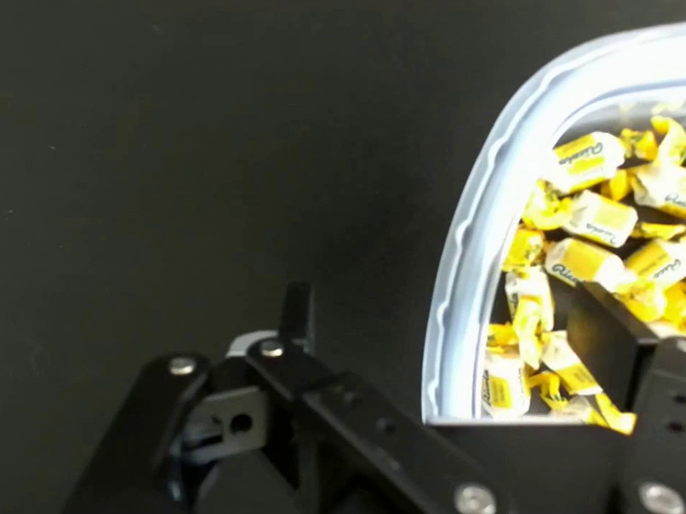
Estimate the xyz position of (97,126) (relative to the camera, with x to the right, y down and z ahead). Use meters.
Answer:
(-0.095, -0.051, 0.205)

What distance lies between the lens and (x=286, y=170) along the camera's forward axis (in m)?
0.200

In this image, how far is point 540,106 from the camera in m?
0.137

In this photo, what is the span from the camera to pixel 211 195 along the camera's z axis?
204 millimetres

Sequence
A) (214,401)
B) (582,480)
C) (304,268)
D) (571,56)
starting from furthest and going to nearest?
(304,268), (571,56), (214,401), (582,480)

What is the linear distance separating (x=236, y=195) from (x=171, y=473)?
13.4cm

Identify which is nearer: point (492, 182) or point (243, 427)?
point (243, 427)

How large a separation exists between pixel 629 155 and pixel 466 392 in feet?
0.321

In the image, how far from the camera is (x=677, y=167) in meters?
0.172

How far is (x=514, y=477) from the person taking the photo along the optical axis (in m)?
0.082

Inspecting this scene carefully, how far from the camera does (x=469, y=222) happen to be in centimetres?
14.5

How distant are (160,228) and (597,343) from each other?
0.160 m

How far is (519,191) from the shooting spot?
14.1 cm

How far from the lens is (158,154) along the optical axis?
20.4 cm

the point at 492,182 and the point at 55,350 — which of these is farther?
the point at 55,350

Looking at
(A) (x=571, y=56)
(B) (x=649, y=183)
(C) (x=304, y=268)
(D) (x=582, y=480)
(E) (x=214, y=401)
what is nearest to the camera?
(D) (x=582, y=480)

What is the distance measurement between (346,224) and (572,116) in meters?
0.089

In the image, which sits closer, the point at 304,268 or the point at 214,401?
the point at 214,401

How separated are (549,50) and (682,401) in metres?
0.136

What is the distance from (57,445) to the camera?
229 millimetres

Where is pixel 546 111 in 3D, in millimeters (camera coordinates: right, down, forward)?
(53, -38, 137)

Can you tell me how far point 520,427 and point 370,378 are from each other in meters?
0.119

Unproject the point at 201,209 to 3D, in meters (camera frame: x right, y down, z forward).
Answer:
(-0.055, -0.019, 0.206)
